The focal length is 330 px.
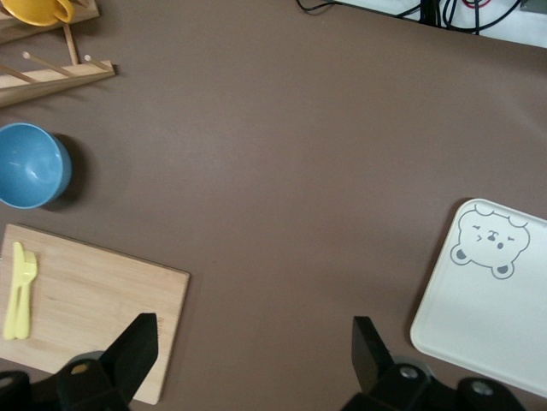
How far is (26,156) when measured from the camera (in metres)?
0.551

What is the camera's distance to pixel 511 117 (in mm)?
520

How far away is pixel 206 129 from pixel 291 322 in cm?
35.3

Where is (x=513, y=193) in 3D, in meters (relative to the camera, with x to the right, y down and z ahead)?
(0.380, -0.026, 0.526)

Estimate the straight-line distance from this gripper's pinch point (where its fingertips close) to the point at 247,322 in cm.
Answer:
42.1

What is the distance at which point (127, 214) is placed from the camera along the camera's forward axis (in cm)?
56.7

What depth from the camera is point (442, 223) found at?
1.757ft

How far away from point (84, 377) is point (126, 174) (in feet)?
1.685

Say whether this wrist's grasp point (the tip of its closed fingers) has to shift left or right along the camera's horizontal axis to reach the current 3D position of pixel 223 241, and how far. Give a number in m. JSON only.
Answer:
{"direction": "left", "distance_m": 0.078}

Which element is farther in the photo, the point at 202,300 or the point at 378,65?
the point at 202,300

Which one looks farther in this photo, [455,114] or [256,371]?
[256,371]

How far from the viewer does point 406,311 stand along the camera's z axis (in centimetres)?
54.6

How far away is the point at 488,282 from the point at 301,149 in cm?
37.1

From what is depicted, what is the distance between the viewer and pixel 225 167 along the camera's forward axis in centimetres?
55.3

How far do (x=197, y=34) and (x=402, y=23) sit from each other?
1.085 feet

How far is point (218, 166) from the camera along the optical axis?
0.553 m

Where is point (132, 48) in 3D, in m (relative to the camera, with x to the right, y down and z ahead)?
(-0.242, -0.270, 0.552)

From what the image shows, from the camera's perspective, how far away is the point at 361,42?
529 millimetres

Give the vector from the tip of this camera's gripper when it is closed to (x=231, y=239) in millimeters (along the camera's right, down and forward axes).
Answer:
(-65, -12, 394)

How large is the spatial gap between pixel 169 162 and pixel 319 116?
0.854ft

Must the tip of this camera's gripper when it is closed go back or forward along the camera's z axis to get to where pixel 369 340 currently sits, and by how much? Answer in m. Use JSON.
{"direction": "back", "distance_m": 0.039}

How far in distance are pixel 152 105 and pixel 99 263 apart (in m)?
0.282

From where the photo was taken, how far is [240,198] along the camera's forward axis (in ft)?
1.817

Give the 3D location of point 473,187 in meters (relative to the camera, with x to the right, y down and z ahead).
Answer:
(0.317, -0.034, 0.530)
